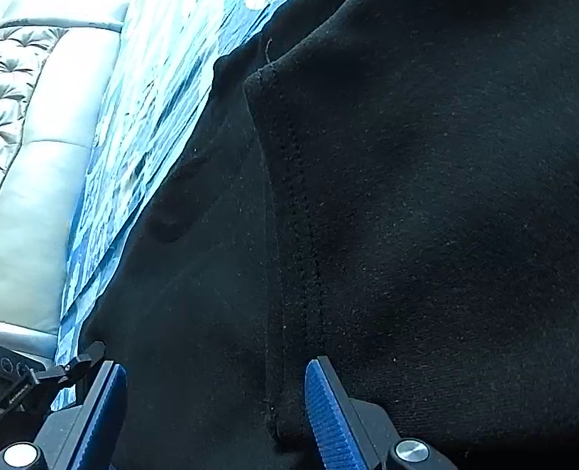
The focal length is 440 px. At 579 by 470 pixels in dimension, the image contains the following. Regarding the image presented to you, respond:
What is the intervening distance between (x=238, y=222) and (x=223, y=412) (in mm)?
82

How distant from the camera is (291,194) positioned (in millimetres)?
137

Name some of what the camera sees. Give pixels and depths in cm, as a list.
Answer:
- tufted cream headboard (0, 210): 104.1 cm
- pants (497, 153): 7.8 cm

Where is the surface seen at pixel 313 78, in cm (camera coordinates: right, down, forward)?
(0.9, -4.9, 13.1)

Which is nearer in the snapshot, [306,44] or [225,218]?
[306,44]

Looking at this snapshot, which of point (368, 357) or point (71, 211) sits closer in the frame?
point (368, 357)

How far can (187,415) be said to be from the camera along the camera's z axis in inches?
7.19

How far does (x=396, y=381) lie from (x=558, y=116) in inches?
2.63

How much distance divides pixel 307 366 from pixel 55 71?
1.562m

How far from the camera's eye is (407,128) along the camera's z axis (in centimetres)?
10.3

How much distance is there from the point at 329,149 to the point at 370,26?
39 millimetres

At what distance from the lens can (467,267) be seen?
0.271 ft

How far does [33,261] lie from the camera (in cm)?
101.4

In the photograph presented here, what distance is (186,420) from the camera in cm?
18.1

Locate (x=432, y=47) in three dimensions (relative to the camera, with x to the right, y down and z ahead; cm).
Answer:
(3.6, -4.5, 9.5)

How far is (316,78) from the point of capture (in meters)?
0.131

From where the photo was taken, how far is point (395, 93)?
0.349ft

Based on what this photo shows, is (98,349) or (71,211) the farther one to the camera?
(71,211)
